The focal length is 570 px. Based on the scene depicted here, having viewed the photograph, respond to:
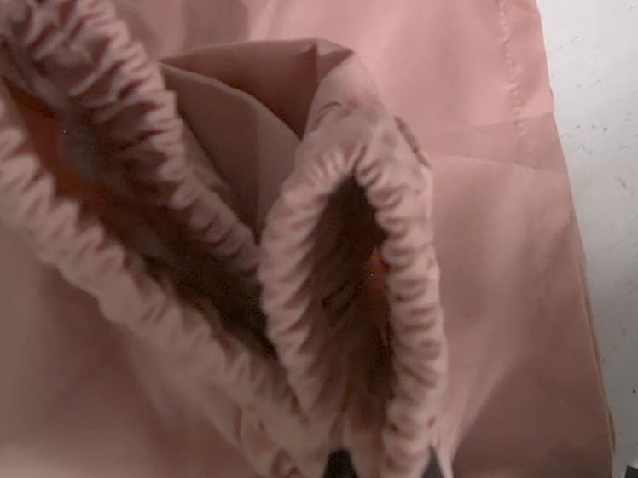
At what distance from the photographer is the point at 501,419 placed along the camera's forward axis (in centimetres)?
27.5

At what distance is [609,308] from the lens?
28.5cm

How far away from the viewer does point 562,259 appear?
278 millimetres

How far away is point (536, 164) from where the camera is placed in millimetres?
270

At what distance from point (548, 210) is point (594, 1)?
10.6 cm

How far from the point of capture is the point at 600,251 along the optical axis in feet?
0.925

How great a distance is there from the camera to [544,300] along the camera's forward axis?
0.916ft

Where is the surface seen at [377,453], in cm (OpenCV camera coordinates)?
(0.9, 2.7, 8.6)

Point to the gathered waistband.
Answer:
(94,171)

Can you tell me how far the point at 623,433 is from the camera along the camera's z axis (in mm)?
292

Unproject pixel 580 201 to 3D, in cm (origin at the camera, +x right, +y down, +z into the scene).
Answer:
(13.2, -1.8, 27.8)

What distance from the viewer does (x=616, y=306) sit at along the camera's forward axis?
0.286 metres
